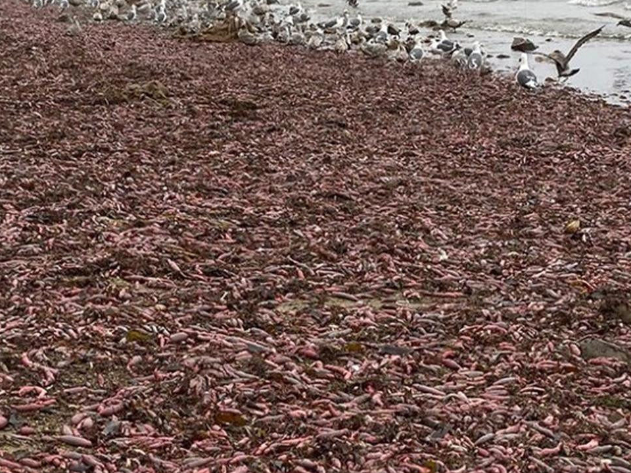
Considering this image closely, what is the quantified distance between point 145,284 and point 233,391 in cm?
175

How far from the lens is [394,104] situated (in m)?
15.6

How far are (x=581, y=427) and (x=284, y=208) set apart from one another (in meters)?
4.40

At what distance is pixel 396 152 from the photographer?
12138 mm

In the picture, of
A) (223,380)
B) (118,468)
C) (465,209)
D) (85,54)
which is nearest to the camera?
(118,468)

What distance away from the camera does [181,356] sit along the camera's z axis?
19.5 feet

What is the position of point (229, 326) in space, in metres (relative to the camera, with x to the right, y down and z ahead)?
(-0.57, 0.59, 6.48)

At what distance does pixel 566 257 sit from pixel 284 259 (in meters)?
2.42

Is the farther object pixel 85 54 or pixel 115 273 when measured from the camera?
pixel 85 54

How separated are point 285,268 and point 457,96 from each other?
9.73 m

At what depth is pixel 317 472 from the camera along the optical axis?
481 cm

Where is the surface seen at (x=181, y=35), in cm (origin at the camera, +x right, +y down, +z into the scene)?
(-322, -481, 2330)

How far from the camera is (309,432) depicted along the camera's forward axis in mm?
5207

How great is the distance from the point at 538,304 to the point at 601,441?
6.43 feet

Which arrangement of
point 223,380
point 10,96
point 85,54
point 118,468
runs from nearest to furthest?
point 118,468, point 223,380, point 10,96, point 85,54

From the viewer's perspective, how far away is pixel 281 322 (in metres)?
6.62

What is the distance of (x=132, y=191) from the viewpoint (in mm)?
9393

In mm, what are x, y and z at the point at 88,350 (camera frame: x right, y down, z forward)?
(-1380, 692, 5915)

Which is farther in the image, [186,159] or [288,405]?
[186,159]

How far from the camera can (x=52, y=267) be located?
7.13 m

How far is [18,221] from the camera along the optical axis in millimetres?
8152

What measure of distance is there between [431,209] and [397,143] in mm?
3221

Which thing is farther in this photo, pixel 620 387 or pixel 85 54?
pixel 85 54
